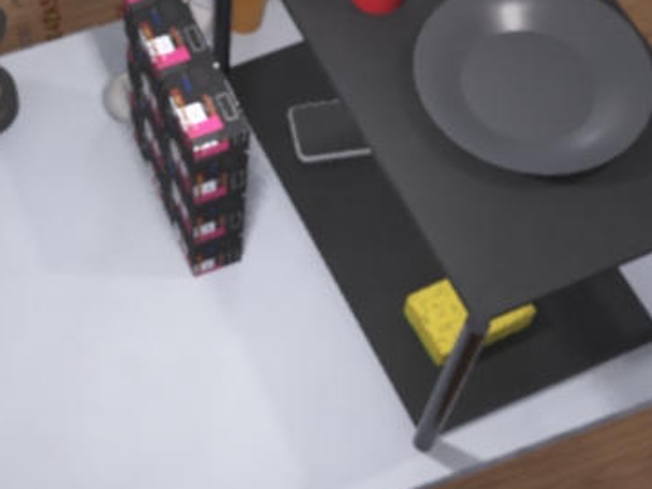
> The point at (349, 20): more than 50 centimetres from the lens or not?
Yes.
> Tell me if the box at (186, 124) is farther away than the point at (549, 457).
No.
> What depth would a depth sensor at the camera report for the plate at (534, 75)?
Approx. 122 centimetres.
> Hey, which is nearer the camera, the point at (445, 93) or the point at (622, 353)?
The point at (445, 93).
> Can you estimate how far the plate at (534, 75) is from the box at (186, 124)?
Approx. 32 centimetres.
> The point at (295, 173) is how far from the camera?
Approx. 149 centimetres.
